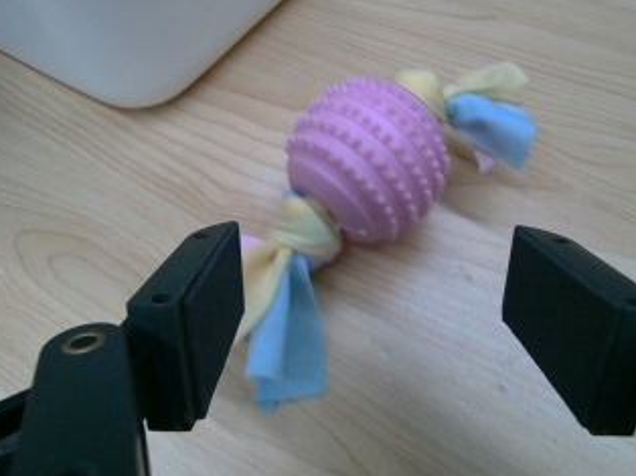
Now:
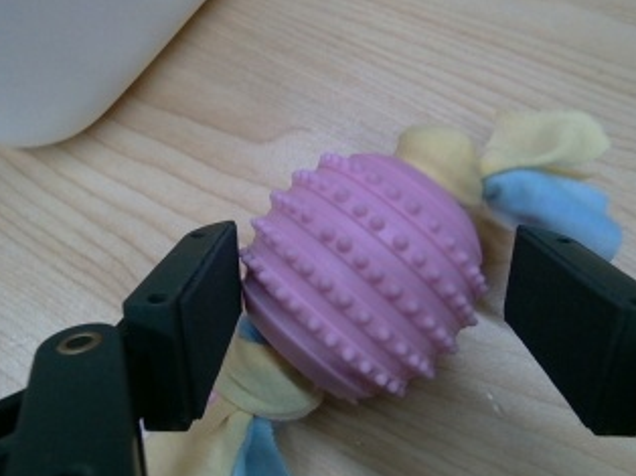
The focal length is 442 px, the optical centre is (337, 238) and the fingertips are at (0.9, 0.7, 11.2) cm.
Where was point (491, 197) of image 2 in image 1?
[451, 113]
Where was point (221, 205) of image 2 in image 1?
[267, 149]
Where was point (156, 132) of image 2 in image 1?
[221, 104]
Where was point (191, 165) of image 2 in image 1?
[245, 123]
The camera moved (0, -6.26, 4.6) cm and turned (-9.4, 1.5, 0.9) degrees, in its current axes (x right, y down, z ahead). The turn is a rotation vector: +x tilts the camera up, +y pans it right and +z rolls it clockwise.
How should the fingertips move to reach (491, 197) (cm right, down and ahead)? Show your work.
Match in image 1: (451, 113)
Lens distortion: small
Corrected for the turn = (451, 113) rotated by (9.4, -1.5, -0.9) degrees = (443, 29)
Shift in y = 29 - 197 = -168 px
Pixels from centre = 29 - 238 = -209 px
Depth = (focal length · move down - pixels from centre · move ahead) / shift = (442 · (-6.26) - (-209) · 4.6) / (-168) = (-2766.92 - (-961.4)) / (-168) = -1805.52 / (-168) = 10.7 cm
Right of the camera = (x - centre x) · depth / focal length = (491 - 337) · 10.7 / 442 = 3.7 cm
Down from the camera = (y - centre y) · depth / focal length = (197 - 238) · 10.7 / 442 = -1.0 cm
From the fingertips = (right, down, depth) - fingertips = (3.7, -1.0, 10.7) - (0.9, 0.7, 11.2) = (2.8, -1.7, -0.5) cm
Between the fingers? maybe
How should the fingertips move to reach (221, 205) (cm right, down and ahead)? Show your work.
Match in image 1: (267, 149)
Lens distortion: small
Corrected for the turn = (267, 149) rotated by (9.4, -1.5, -0.9) degrees = (249, 71)
Shift in y = 71 - 205 = -134 px
Pixels from centre = 71 - 238 = -167 px
Depth = (focal length · move down - pixels from centre · move ahead) / shift = (442 · (-6.26) - (-167) · 4.6) / (-134) = (-2766.92 - (-768.2)) / (-134) = -1998.72 / (-134) = 14.9 cm
Right of the camera = (x - centre x) · depth / focal length = (221 - 337) · 14.9 / 442 = -3.9 cm
Down from the camera = (y - centre y) · depth / focal length = (205 - 238) · 14.9 / 442 = -1.1 cm
From the fingertips = (right, down, depth) - fingertips = (-3.9, -1.1, 14.9) - (0.9, 0.7, 11.2) = (-4.8, -1.8, 3.7) cm
Between the fingers? no
